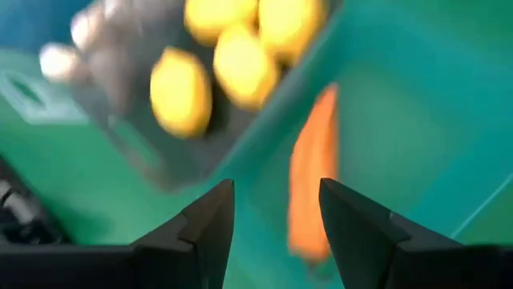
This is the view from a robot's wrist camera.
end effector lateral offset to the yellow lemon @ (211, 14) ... Left by 4.9 cm.
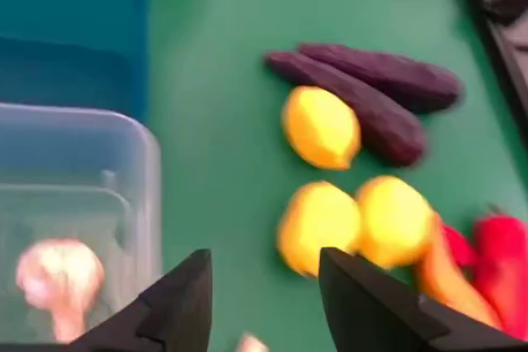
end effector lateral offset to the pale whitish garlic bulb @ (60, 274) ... Left by 10.1 cm.
